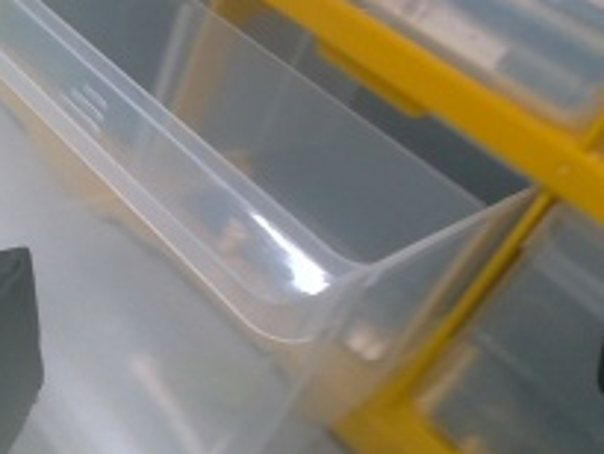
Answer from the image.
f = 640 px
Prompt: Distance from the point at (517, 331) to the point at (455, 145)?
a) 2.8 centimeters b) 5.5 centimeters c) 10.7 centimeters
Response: b) 5.5 centimeters

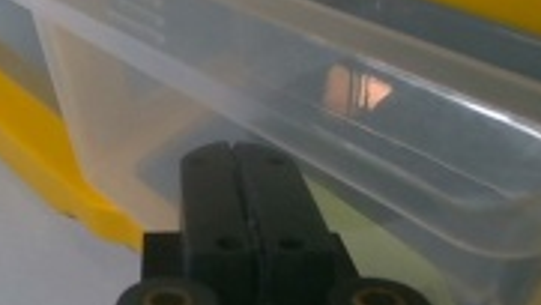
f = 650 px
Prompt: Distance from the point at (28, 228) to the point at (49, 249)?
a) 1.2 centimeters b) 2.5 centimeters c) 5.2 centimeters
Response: a) 1.2 centimeters

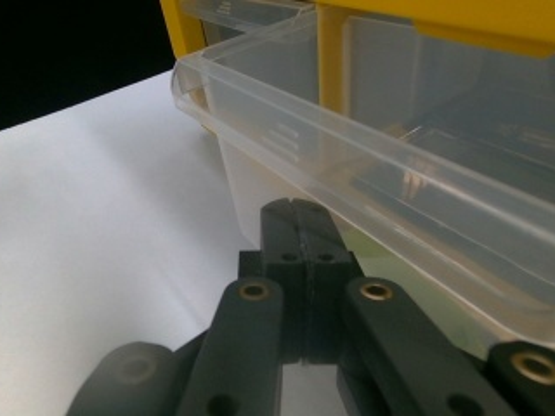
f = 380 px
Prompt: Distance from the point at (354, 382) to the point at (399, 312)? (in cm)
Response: 1.7 centimeters

